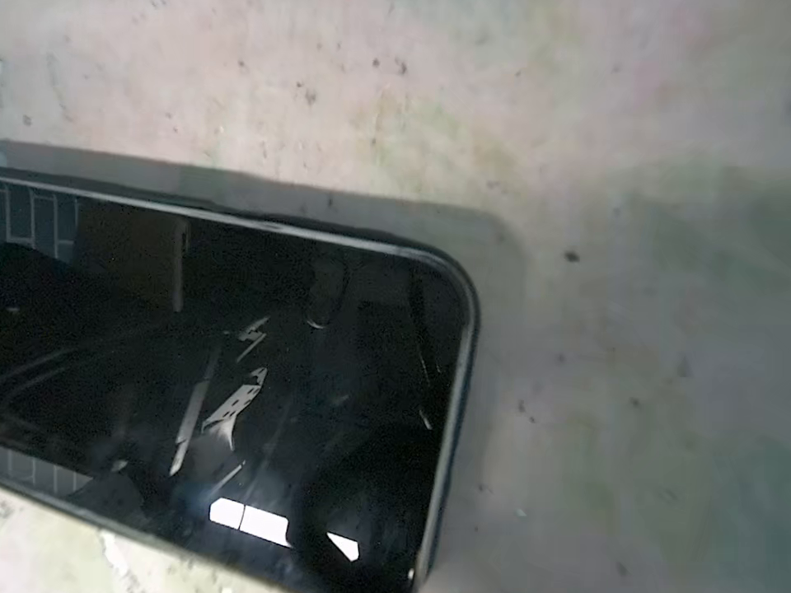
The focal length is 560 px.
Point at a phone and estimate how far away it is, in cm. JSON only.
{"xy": [193, 368], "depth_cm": 13.3}
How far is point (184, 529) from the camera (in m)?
0.14
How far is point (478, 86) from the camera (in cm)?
11.6
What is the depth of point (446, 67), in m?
0.12
